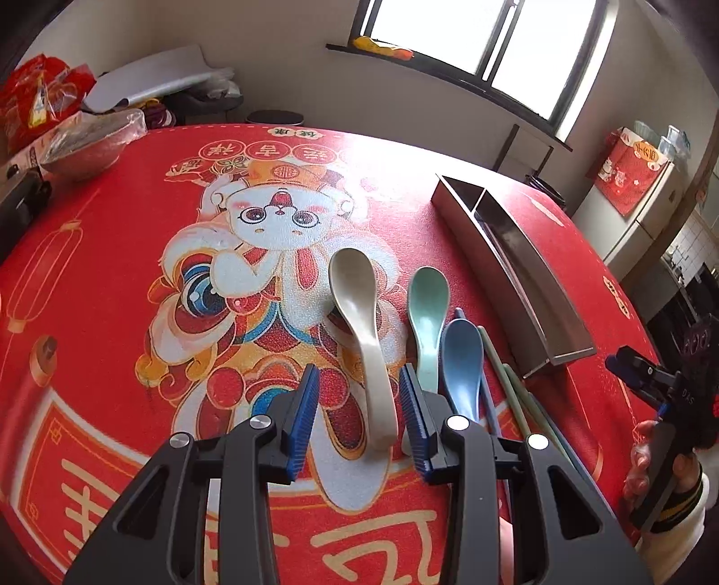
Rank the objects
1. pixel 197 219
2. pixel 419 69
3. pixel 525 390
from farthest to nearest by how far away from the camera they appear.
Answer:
pixel 419 69, pixel 197 219, pixel 525 390

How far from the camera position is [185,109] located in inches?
23.59

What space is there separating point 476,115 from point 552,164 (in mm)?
683

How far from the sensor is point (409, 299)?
21.2cm

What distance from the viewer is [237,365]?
0.160 m

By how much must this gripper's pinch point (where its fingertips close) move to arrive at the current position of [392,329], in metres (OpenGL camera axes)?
(0.026, 0.013, -0.076)

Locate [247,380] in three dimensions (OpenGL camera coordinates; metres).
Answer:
(-0.067, -0.049, -0.155)

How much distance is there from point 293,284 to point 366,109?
1157 millimetres

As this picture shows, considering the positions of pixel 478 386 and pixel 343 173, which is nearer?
pixel 478 386

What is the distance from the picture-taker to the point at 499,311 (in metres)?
0.239

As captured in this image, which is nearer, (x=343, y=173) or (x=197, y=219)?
(x=197, y=219)

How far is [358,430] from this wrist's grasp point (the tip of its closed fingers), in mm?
49

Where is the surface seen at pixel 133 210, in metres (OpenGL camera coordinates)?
(-0.248, 0.098, -0.220)

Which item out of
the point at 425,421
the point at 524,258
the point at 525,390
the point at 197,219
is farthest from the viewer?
the point at 524,258

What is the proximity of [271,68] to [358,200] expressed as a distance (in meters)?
1.014

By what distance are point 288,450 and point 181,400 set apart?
0.110 meters

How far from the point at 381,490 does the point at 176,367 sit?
0.477 feet

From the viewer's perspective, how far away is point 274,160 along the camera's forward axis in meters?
0.338

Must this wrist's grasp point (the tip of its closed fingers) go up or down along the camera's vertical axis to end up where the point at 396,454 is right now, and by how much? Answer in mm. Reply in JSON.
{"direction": "down", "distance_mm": 58}

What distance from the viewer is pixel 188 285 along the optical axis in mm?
185

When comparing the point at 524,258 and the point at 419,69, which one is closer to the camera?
the point at 524,258

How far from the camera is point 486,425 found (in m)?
0.170

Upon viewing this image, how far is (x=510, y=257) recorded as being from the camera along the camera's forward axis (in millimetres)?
319

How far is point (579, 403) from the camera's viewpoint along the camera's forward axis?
0.657 ft

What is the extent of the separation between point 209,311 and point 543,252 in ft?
1.517

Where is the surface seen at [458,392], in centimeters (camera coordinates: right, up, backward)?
(6.8, -6.2, -17.0)

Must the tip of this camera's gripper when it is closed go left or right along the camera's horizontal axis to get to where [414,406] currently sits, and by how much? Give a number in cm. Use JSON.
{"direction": "right", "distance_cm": 2.0}
